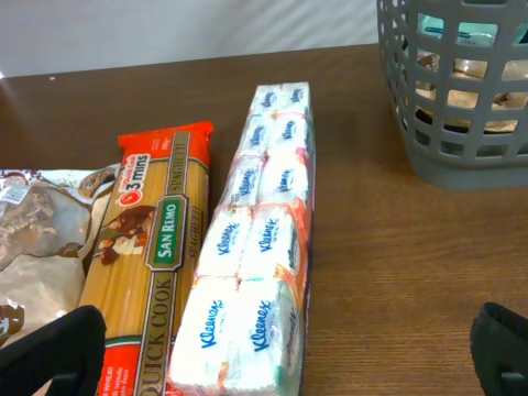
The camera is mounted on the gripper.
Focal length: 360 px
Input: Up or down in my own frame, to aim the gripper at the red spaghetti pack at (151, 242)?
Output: To aim directly at the red spaghetti pack at (151, 242), the end effector must shift, in its own frame, down.
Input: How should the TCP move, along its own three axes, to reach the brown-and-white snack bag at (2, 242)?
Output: In the gripper frame, the offset from the fingertips to the brown-and-white snack bag at (2, 242) is 23.7 centimeters left, 8.3 centimeters down and 16.6 centimeters forward.
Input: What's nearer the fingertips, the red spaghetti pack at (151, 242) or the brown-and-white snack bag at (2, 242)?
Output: Comparing distances from the fingertips to the red spaghetti pack at (151, 242) and to the brown-and-white snack bag at (2, 242), the shorter one belongs to the red spaghetti pack.
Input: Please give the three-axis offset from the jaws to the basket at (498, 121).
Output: Using the gripper's own axes, the move from the fingertips to the basket at (498, 121) is 14.2 centimeters right, 1.0 centimeters up and 18.2 centimeters forward.
